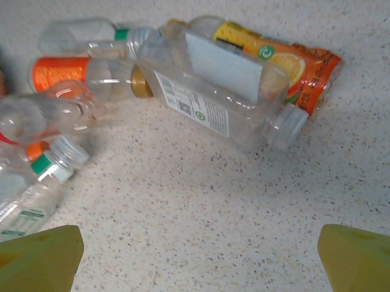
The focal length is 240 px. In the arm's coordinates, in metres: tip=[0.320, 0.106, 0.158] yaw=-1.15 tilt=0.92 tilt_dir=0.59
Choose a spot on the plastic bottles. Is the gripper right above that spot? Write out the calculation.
Plastic bottles: pixel (207, 103)
Where the gripper would land: (234, 249)
Offset right in the image ≈ -0.009 m
Offset up in the image ≈ 0.120 m
Image right, in the arm's axes = (cos(yaw), sin(yaw)) = (cos(-1.15), sin(-1.15)) = (0.408, -0.913)
Image up, in the arm's axes = (-sin(yaw), cos(yaw)) = (0.913, 0.408)
Move = offset right × image right + offset up × image up = -0.009 × (0.408, -0.913) + 0.120 × (0.913, 0.408) = (0.106, 0.057) m
New position = tip + move = (0.320, 0.106) + (0.106, 0.057) = (0.426, 0.163) m
Distance to move = √(0.106² + 0.057²) = 0.120 m
Lined up (within 0.02 m)? 0.120 ≥ 0.02, so no
